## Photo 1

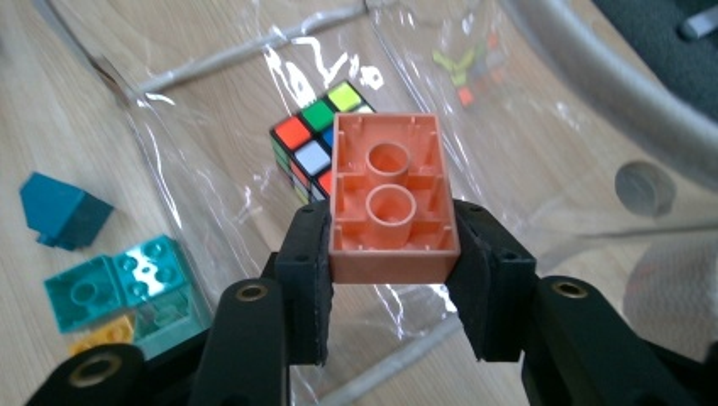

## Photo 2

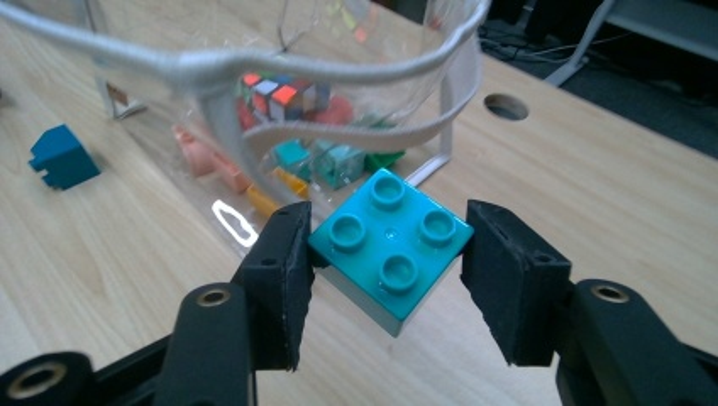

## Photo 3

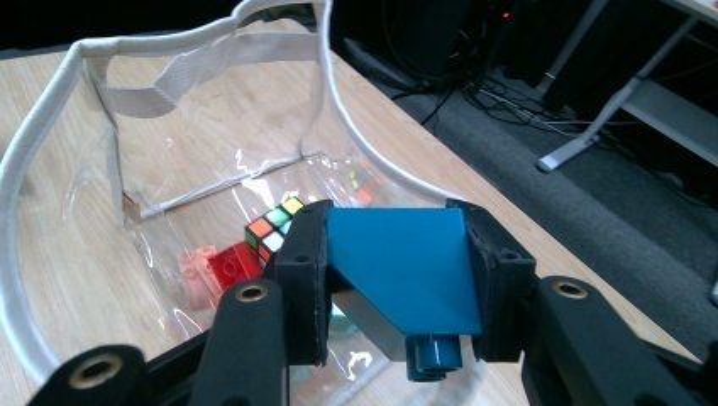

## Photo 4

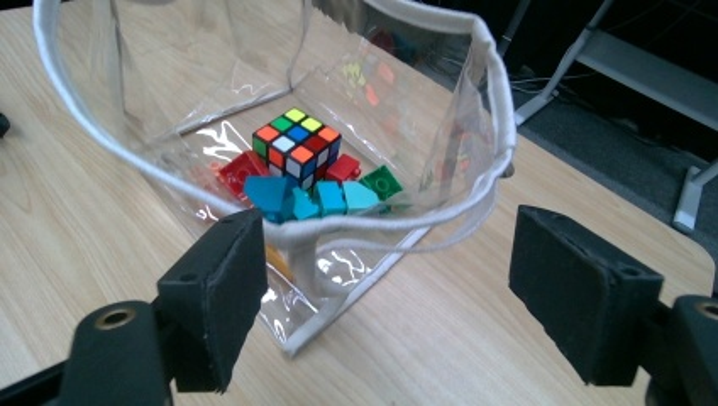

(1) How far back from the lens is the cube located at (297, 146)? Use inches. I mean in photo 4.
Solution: 12.1 inches
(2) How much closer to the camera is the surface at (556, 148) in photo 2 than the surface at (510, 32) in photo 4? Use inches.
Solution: 64.7 inches
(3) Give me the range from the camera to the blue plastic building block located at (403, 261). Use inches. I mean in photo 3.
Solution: 3.3 inches
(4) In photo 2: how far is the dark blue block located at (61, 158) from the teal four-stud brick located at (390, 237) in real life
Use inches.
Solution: 11.2 inches
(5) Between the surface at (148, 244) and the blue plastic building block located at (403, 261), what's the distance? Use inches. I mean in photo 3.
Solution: 12.7 inches
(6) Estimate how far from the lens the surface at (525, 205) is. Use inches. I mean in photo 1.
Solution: 10.6 inches
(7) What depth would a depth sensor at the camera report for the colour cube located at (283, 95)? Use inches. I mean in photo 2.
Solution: 11.1 inches
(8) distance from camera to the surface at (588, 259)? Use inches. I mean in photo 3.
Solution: 52.8 inches
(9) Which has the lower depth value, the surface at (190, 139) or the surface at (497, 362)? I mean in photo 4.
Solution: the surface at (497, 362)
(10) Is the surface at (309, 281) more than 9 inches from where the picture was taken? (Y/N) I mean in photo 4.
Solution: N
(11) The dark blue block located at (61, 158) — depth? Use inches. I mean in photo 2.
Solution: 10.4 inches
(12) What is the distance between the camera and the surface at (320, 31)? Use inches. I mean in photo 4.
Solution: 14.5 inches
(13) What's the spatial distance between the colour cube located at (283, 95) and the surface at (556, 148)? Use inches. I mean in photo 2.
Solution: 10.6 inches
